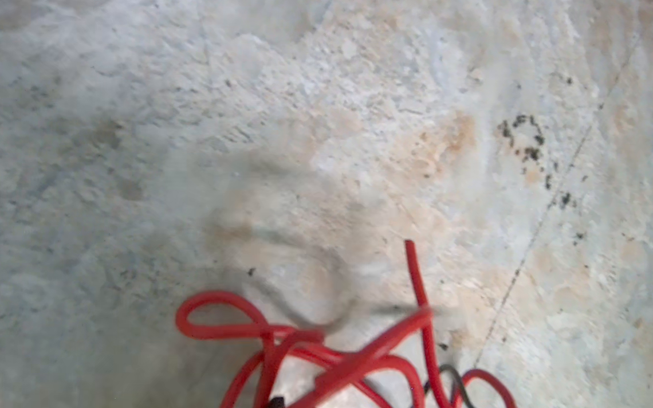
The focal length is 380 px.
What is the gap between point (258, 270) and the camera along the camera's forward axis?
0.343ft

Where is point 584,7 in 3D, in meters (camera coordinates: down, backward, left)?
(-0.068, -0.151, -0.094)

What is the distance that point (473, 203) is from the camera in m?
0.135

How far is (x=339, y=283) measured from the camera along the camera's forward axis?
11.5 cm

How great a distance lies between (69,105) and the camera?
83 mm

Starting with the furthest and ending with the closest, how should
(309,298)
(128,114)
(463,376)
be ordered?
(463,376) > (309,298) > (128,114)

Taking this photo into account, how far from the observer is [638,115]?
16.7 centimetres

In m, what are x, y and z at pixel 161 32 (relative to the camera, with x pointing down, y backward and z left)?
(-0.039, -0.091, 0.041)

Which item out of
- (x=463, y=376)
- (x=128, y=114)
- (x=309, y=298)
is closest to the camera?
(x=128, y=114)

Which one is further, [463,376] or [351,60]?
[463,376]

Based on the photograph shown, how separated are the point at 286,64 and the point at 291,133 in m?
0.018

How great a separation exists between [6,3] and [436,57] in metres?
0.114

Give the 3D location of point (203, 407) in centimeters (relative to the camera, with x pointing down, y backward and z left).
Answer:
(5.0, -10.0, 3.3)

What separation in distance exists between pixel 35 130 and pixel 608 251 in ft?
0.645

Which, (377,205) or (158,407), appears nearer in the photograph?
(158,407)

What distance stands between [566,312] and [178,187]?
0.484 ft

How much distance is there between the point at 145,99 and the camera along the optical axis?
3.54 inches

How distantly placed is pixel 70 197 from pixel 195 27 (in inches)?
1.93

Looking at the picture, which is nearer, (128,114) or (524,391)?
(128,114)

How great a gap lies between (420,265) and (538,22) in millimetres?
91

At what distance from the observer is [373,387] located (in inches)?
4.80

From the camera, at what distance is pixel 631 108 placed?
165 mm

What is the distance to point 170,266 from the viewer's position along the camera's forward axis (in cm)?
9.5
